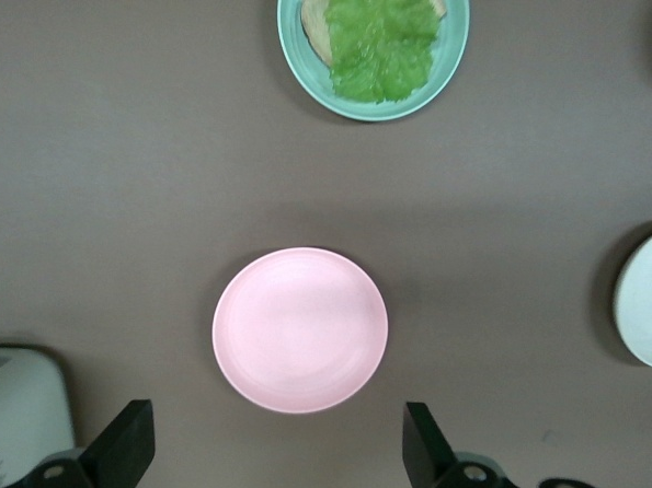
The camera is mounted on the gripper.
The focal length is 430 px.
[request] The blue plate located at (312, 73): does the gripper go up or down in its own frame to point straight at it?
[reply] Up
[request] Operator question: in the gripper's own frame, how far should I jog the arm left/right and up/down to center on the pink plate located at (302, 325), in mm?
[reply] Right: 8 millimetres, down: 36 millimetres
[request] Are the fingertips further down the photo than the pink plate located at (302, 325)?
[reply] Yes
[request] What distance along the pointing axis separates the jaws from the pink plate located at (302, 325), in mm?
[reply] Around 337 millimetres
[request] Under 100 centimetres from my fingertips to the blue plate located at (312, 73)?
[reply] Yes
